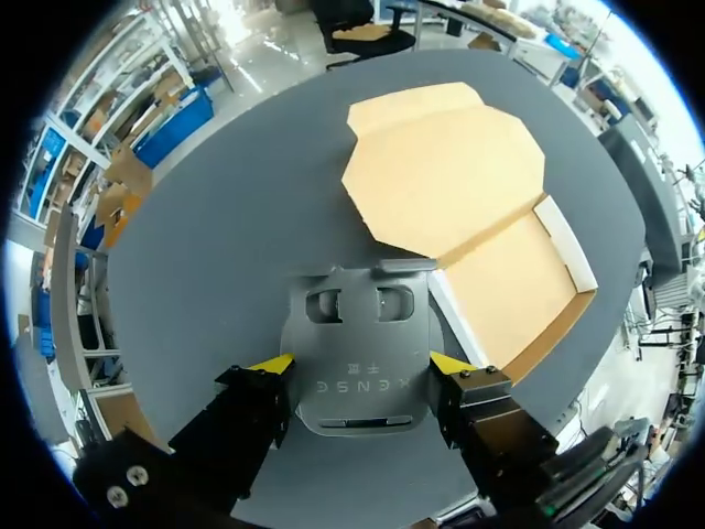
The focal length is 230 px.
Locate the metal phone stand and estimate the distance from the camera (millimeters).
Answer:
(355, 332), 98 millimeters

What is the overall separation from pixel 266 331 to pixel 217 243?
13.4cm

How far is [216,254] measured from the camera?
0.255 metres

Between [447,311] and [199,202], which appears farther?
[199,202]

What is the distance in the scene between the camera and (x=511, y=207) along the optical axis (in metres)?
0.209

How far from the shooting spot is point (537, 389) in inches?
7.98

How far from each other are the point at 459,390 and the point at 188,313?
316mm

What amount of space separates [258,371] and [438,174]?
0.218 metres

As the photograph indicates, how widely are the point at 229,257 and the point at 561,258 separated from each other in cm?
43.8

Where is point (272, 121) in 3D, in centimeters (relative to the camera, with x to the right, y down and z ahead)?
(-14.5, -24.4, 29.7)

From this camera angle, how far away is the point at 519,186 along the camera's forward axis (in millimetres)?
211

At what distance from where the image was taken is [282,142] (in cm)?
28.5

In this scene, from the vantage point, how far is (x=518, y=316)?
223 mm

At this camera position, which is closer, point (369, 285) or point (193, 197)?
point (369, 285)

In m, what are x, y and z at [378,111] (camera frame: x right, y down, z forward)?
(0.017, -0.170, 0.203)

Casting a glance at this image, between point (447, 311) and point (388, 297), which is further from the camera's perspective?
point (447, 311)

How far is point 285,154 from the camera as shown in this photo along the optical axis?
0.916 ft

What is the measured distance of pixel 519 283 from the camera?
23.1cm
